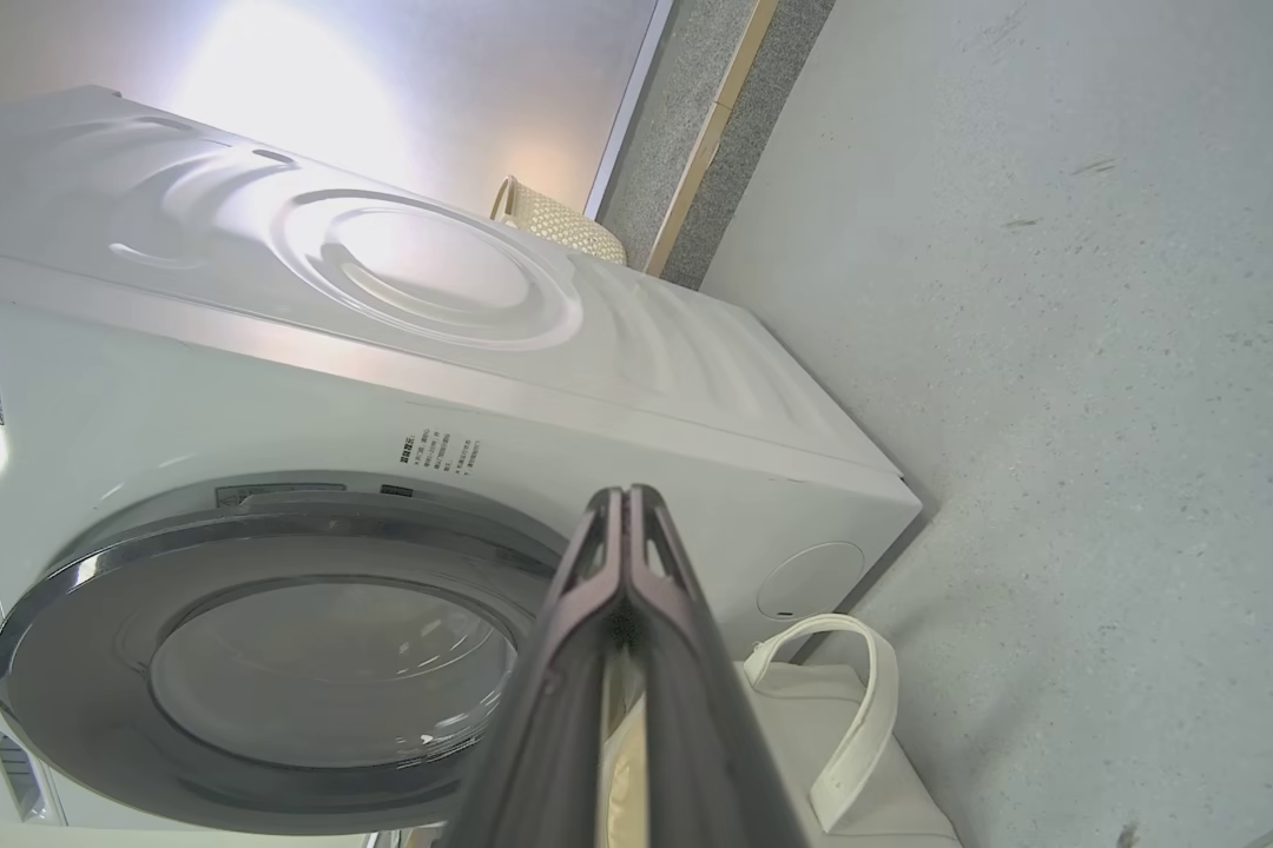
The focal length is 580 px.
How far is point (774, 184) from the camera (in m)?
0.981
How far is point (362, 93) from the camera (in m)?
1.137
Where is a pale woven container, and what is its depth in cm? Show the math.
Pixel: (561, 217)
Opposite edges: (496, 195), (620, 242)
Span in the image = sqrt((620 - 496)^2 + (242 - 195)^2) = 133 px
Actual span ≈ 24.1 cm
Distance from the camera = focal length * actual span / span in the image = 580 * 24.1 / 133 = 105.1 cm
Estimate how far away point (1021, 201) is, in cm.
56.4
